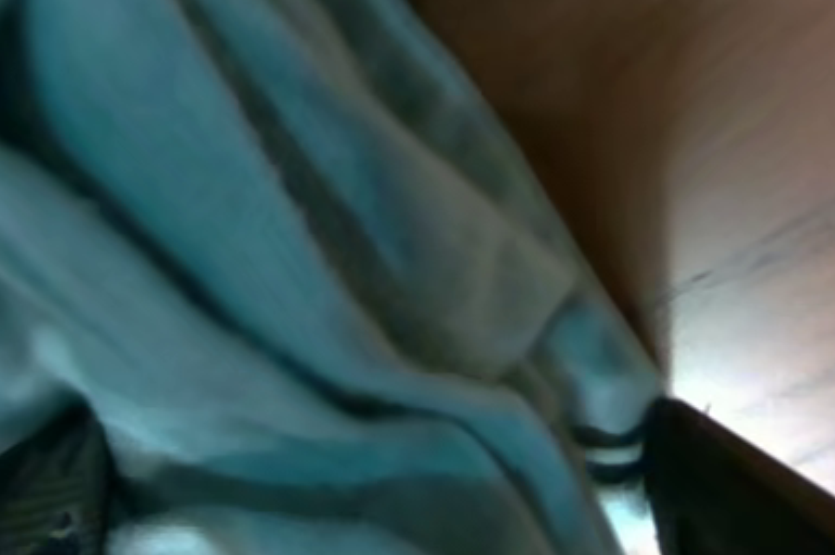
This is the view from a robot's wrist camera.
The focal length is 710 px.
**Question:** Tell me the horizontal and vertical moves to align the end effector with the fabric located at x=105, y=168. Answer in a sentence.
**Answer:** In the plane normal to the approach direction, the tool must move to align with the fabric located at x=105, y=168 by 1.1 in to the left and 1.7 in up.

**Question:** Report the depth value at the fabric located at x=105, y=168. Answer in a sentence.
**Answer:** The fabric located at x=105, y=168 appears at a camera distance of 3.1 in.

